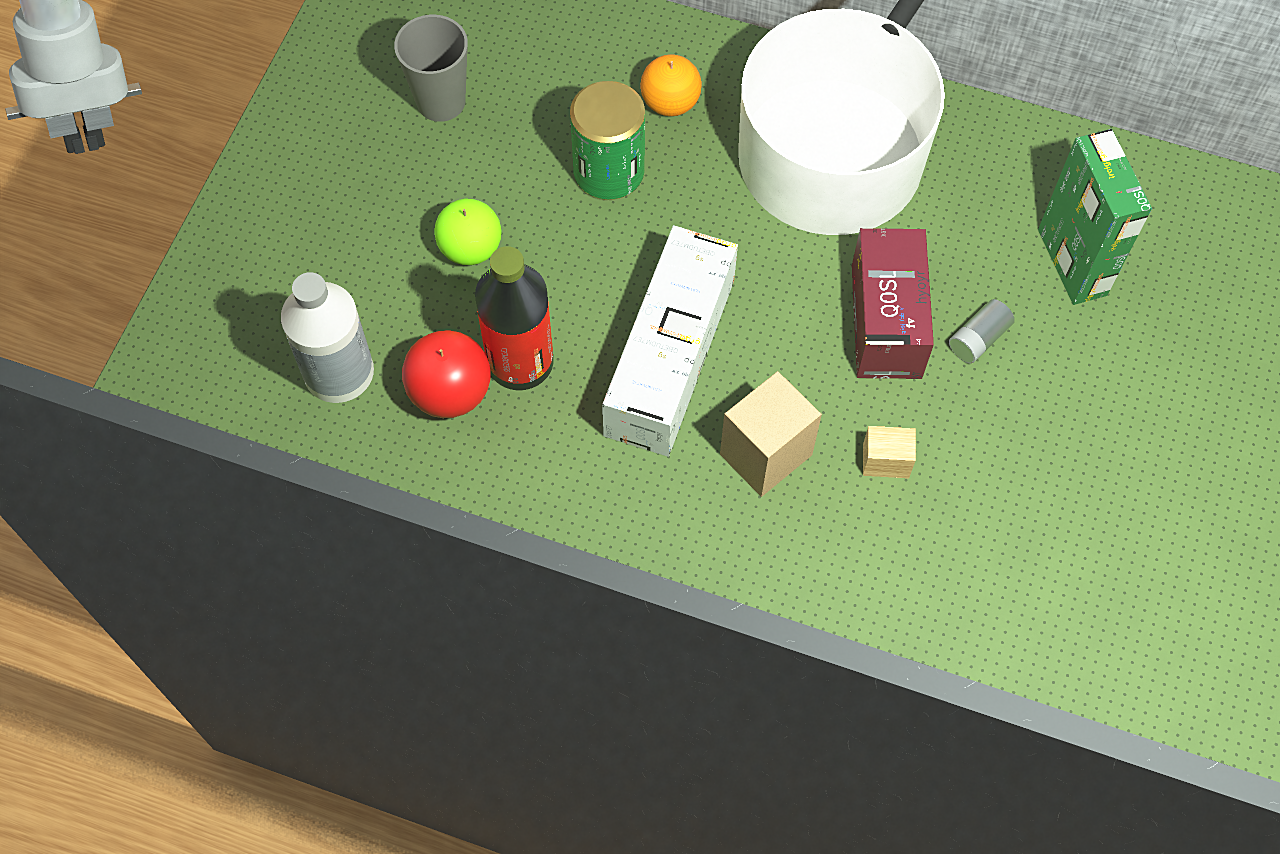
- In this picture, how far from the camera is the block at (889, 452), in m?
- about 1.58m
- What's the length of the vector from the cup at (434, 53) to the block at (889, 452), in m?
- about 0.64m
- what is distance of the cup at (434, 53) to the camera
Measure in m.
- about 1.76m
